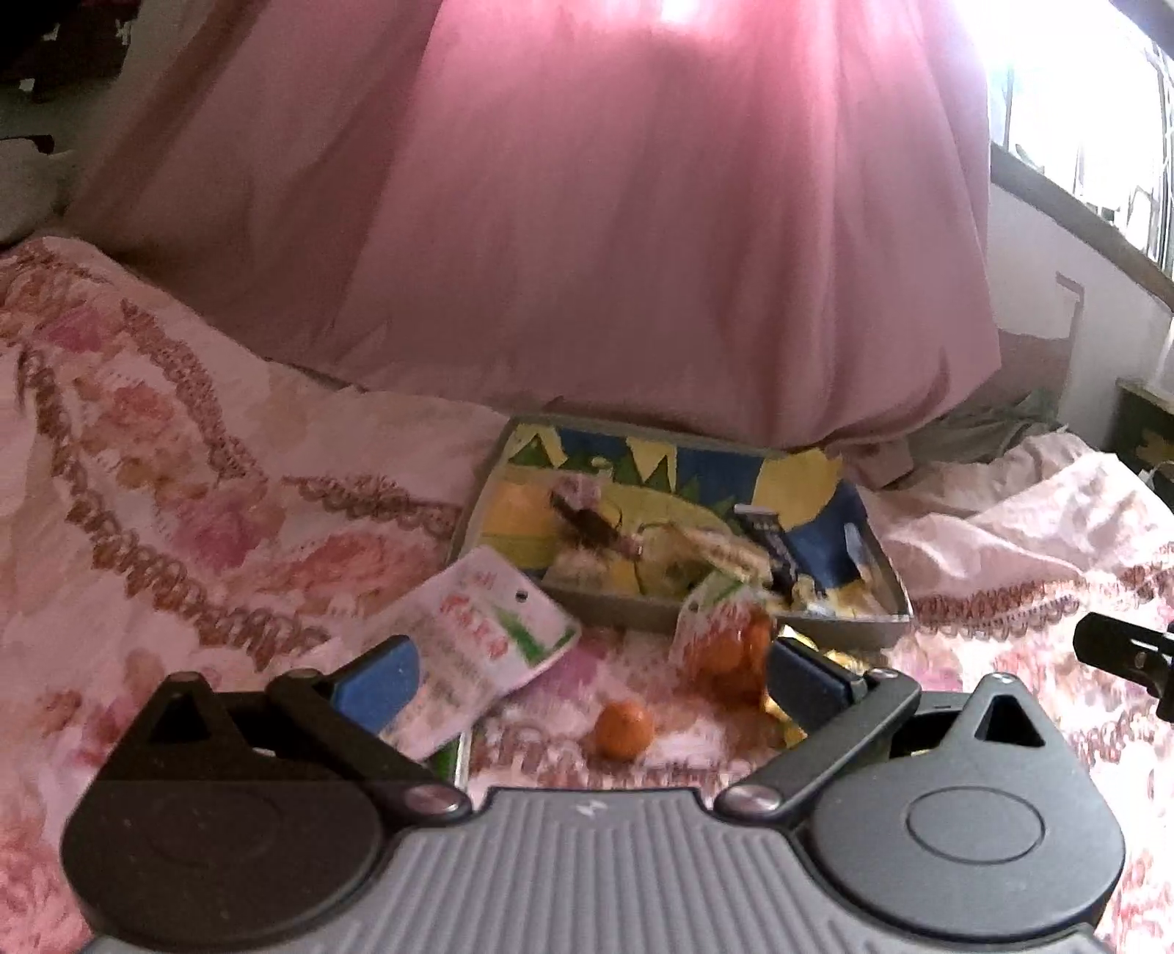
the brown sweet located at 625,730 width across:
0.034 m.
distance camera to the brown sweet located at 625,730:
0.287 m.
